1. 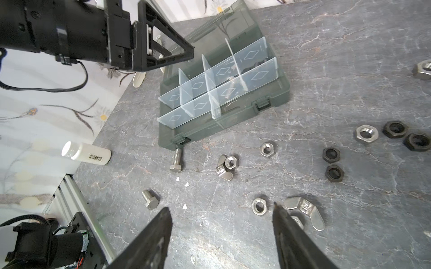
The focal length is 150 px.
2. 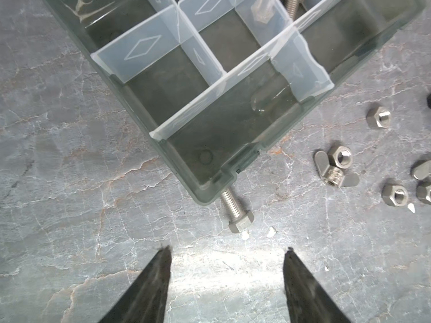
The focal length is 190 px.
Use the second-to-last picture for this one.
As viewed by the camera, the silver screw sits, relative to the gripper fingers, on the left.
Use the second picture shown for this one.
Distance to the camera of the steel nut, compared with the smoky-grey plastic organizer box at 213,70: farther.
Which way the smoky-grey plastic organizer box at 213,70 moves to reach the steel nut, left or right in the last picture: right.
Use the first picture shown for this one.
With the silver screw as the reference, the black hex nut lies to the right in the picture.
